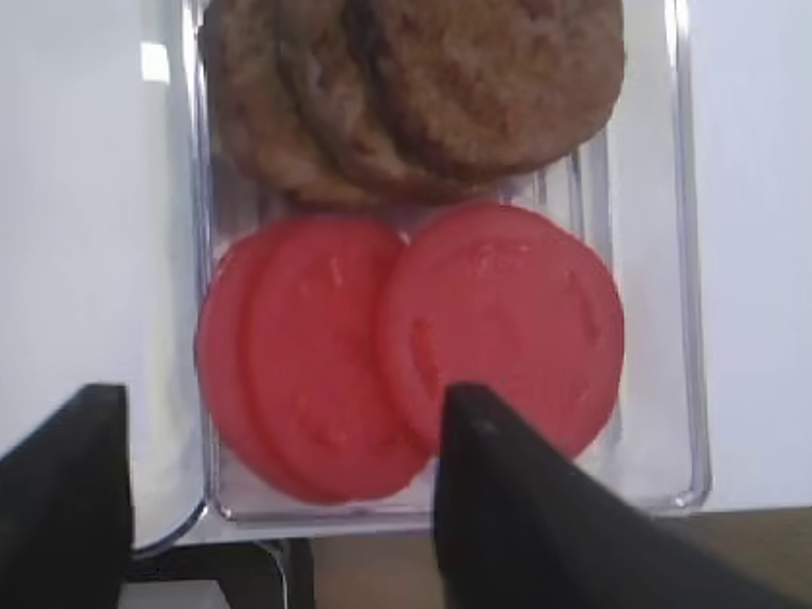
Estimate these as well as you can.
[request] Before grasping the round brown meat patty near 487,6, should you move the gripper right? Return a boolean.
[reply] True
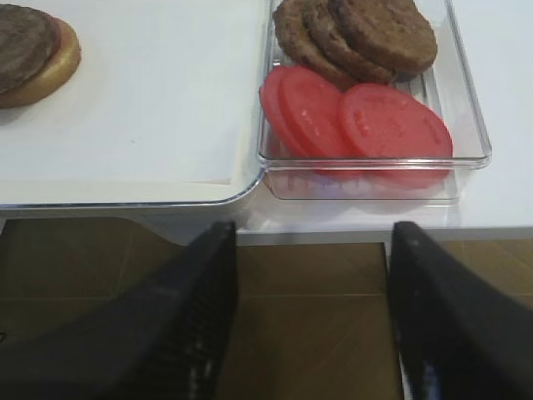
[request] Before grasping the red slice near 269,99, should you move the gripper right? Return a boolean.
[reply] False
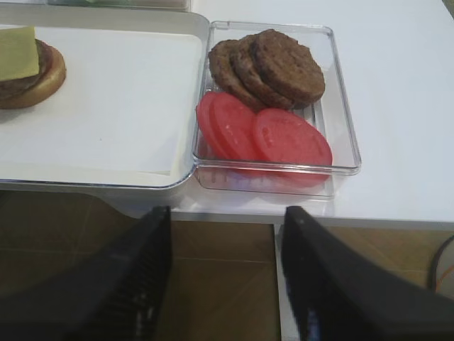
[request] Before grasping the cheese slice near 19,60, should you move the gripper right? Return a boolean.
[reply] False
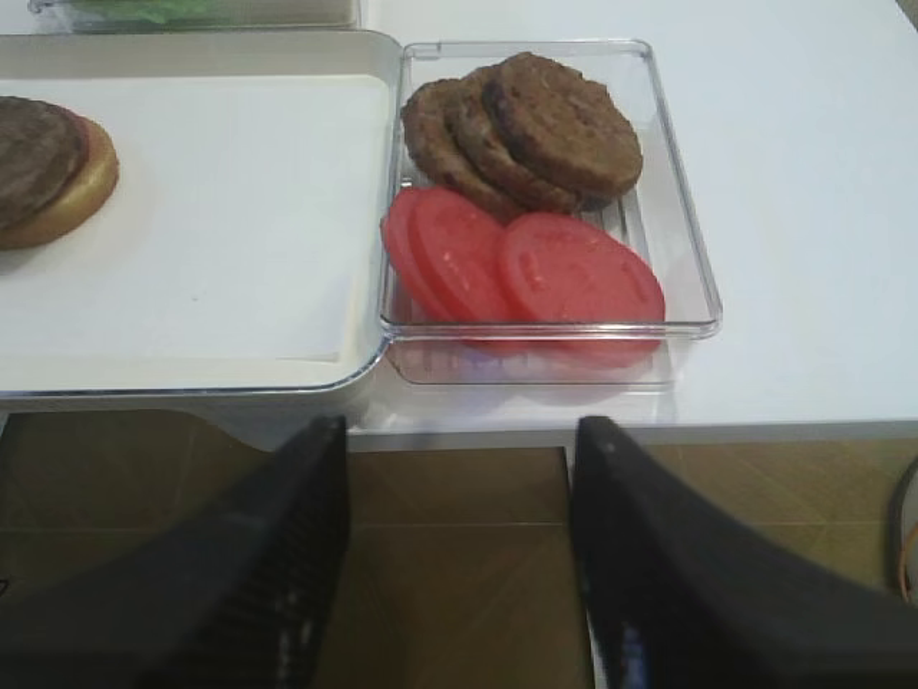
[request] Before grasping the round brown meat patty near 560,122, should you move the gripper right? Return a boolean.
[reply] True
